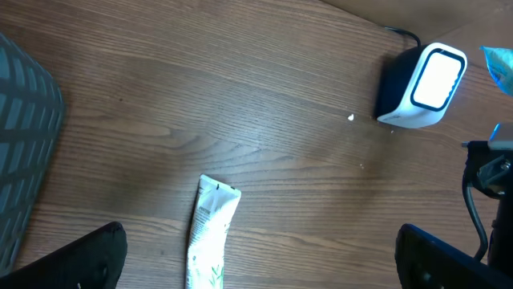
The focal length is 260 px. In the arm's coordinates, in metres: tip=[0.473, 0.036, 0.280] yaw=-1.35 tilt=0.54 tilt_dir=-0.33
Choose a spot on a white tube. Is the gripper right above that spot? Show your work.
White tube: at (218, 196)
Going straight down, the gripper lands at: (195, 169)
Error right in the picture ≈ 0.025 m
Error up in the picture ≈ -0.031 m
Picture right, in the arm's axes = (cos(yaw), sin(yaw)) = (cos(-1.35), sin(-1.35)) = (0.219, -0.976)
Picture up, in the arm's axes = (-sin(yaw), cos(yaw)) = (0.976, 0.219)
Move = error right × picture right + error up × picture up = 0.025 × (0.219, -0.976) + (-0.031) × (0.976, 0.219) = (-0.025, -0.031) m
Goal = tip + move = (0.473, 0.036) + (-0.025, -0.031) = (0.448, 0.005) m
Distance to move = √((-0.025)² + (-0.031)²) = 0.040 m
Lined up (within 0.02 m)? 0.040 ≥ 0.02, so no
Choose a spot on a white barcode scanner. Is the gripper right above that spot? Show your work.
White barcode scanner: at (422, 75)
Going straight down, the gripper lands at: (195, 169)
Error right in the picture ≈ 0.318 m
Error up in the picture ≈ 0.140 m
Picture right, in the arm's axes = (cos(yaw), sin(yaw)) = (cos(-1.35), sin(-1.35)) = (0.219, -0.976)
Picture up, in the arm's axes = (-sin(yaw), cos(yaw)) = (0.976, 0.219)
Move = error right × picture right + error up × picture up = 0.318 × (0.219, -0.976) + 0.140 × (0.976, 0.219) = (0.206, -0.280) m
Goal = tip + move = (0.473, 0.036) + (0.206, -0.280) = (0.679, -0.244) m
Distance to move = √(0.206² + (-0.280)²) = 0.348 m
Lined up (within 0.02 m)? 0.348 ≥ 0.02, so no
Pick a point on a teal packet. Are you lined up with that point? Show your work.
Teal packet: at (499, 55)
Going straight down, the gripper lands at: (195, 169)
Error right in the picture ≈ 0.330 m
Error up in the picture ≈ 0.141 m
Picture right, in the arm's axes = (cos(yaw), sin(yaw)) = (cos(-1.35), sin(-1.35)) = (0.219, -0.976)
Picture up, in the arm's axes = (-sin(yaw), cos(yaw)) = (0.976, 0.219)
Move = error right × picture right + error up × picture up = 0.330 × (0.219, -0.976) + 0.141 × (0.976, 0.219) = (0.210, -0.291) m
Goal = tip + move = (0.473, 0.036) + (0.210, -0.291) = (0.683, -0.255) m
Distance to move = √(0.210² + (-0.291)²) = 0.359 m
Lined up (within 0.02 m)? 0.359 ≥ 0.02, so no
